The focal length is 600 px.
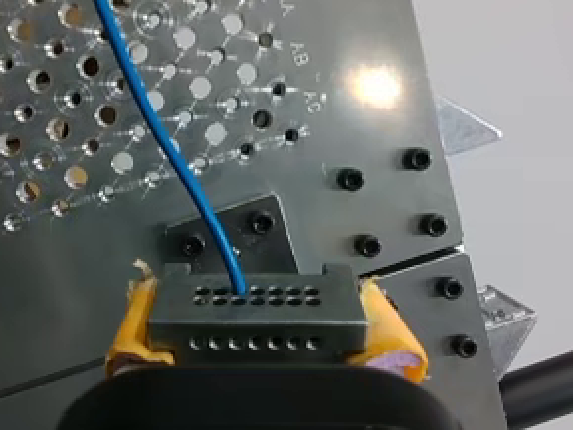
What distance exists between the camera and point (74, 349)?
0.831 ft

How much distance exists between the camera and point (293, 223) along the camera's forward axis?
10.18 inches

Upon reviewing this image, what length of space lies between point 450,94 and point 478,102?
0.015m

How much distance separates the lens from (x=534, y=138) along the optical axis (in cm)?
30.2

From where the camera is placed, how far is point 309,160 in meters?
0.254

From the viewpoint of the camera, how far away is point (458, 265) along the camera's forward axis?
0.894 ft

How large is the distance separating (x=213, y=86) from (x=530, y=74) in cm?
15.3

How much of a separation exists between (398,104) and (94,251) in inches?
5.59

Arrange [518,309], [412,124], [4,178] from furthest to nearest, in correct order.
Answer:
[518,309] > [412,124] > [4,178]

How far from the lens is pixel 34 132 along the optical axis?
0.769 feet

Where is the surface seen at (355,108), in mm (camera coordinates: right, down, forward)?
(29, -44, 253)

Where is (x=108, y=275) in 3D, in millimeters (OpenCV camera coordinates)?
(-76, 26, 250)

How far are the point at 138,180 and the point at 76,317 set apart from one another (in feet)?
0.214

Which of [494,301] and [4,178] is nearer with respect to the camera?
[4,178]

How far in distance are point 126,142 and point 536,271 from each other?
22.1 cm

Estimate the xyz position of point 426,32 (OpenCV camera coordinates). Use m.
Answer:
(0.063, -0.082, 0.277)

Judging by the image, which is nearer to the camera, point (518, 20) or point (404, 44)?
point (404, 44)

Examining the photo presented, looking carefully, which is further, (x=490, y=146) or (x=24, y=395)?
(x=490, y=146)

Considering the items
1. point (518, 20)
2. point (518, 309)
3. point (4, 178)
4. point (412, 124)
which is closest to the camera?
point (4, 178)

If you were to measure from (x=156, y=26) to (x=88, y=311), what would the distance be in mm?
121

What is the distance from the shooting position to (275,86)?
0.809 ft

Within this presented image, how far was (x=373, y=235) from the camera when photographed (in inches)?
10.44

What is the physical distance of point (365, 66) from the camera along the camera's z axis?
0.251 m
